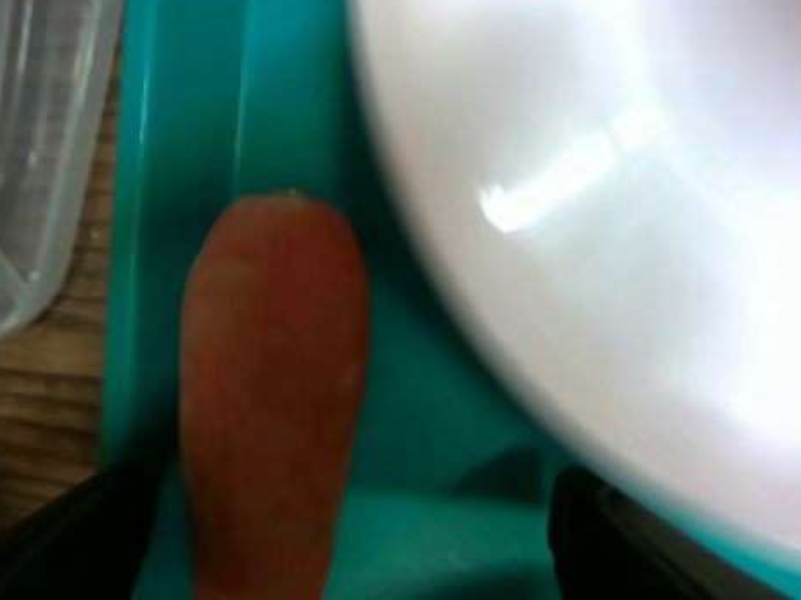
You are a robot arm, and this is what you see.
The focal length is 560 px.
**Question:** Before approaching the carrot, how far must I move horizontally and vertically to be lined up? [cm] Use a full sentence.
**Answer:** The lateral and vertical move bringing the gripper in line with the carrot is 1 cm to the left and 3 cm up.

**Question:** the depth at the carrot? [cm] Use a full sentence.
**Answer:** Seen from the camera, the carrot lies at a depth of 8 cm.

